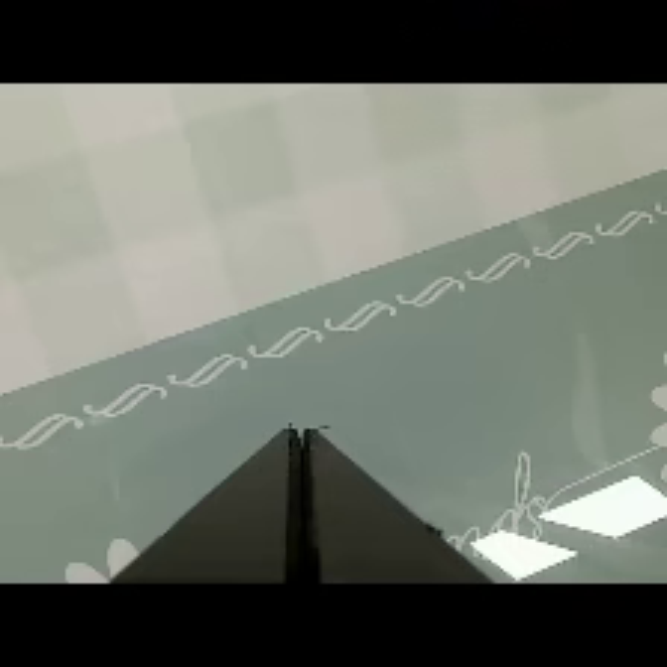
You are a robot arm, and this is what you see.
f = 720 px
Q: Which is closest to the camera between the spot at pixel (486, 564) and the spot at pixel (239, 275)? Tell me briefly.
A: The spot at pixel (239, 275) is the nearer one.
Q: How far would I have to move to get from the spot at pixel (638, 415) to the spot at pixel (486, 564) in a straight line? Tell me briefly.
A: Around 0.108 metres, point to point.
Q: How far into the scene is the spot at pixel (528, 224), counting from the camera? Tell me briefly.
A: 0.330 metres.
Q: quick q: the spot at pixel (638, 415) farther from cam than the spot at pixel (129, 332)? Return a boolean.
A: True
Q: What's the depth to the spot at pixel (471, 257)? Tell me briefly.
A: I'd say 0.323 metres.
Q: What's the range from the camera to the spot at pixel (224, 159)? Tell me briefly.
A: Close to 0.286 metres.
